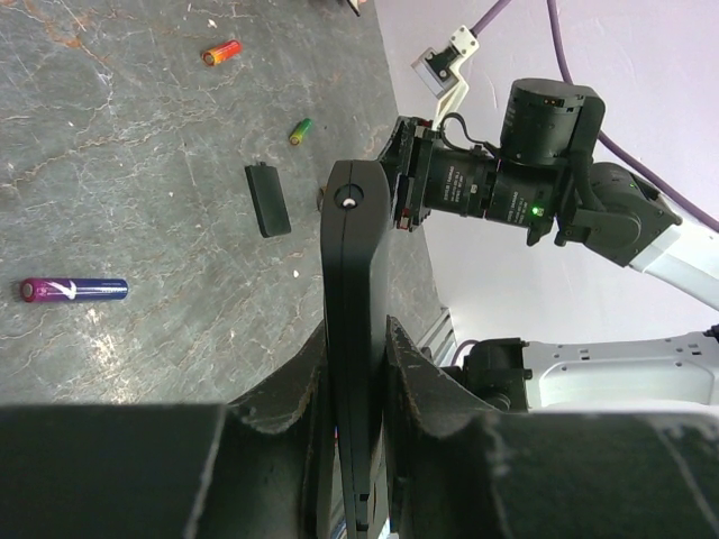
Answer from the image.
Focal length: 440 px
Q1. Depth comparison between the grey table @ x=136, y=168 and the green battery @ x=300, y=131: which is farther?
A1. The green battery

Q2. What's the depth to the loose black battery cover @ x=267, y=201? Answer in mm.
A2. 350 mm

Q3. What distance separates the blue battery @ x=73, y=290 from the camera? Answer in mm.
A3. 190 mm

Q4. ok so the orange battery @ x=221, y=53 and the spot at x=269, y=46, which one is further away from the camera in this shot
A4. The spot at x=269, y=46

